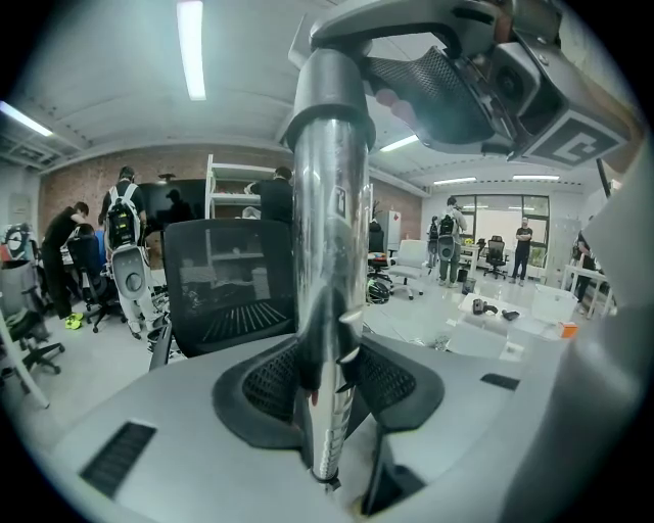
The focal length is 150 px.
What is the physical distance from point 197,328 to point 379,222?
4249mm

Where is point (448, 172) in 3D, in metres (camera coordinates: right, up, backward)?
(3.531, 2.575, -3.479)

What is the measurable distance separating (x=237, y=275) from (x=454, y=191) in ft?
23.90

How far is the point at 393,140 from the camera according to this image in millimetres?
2726

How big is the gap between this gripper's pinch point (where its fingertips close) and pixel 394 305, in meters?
2.36

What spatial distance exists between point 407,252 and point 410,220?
367.3cm

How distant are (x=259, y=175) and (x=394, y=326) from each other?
118.79 inches

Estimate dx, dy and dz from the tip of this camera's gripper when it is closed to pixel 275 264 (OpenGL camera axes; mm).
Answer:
(-228, 37, -535)

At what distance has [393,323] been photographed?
171.4cm

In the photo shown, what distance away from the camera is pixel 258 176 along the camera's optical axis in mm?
2363

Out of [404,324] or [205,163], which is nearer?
[404,324]

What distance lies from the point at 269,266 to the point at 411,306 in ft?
7.27

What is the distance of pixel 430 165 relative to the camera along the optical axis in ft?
11.89

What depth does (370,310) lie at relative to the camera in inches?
79.81

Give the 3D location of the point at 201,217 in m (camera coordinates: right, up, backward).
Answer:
(-1.925, 0.667, -1.969)

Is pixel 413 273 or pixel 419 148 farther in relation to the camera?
pixel 419 148

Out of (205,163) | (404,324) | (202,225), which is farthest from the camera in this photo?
(205,163)

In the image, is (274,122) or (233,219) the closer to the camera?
(233,219)

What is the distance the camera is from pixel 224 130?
215.0 centimetres

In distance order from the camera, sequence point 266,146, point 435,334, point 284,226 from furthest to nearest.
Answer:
1. point 266,146
2. point 435,334
3. point 284,226

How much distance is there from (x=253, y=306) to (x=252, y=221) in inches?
14.27

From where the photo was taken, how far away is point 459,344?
1.01m

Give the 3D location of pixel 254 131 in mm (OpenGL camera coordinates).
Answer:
(-1431, 2577, -2399)

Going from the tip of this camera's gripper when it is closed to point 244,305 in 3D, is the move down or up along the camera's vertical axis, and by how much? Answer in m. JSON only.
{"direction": "down", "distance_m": 0.124}

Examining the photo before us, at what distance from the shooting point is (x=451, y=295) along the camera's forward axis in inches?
98.05

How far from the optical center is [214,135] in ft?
6.55

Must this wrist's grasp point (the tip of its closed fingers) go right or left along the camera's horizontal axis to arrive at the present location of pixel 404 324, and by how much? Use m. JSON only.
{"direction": "right", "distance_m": 0.922}
